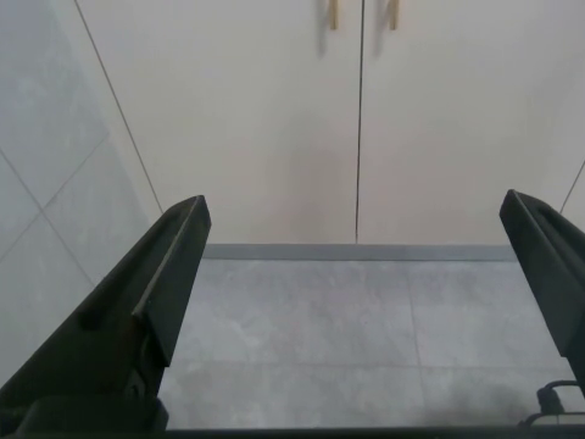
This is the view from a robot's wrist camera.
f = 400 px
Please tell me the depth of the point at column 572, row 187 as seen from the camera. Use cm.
70.9

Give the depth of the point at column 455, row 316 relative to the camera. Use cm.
84.2

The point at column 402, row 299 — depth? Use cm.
89.2

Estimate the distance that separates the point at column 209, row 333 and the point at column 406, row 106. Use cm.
61.9

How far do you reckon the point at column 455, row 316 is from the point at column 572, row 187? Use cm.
35.2

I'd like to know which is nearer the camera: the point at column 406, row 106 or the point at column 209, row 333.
point at column 406, row 106

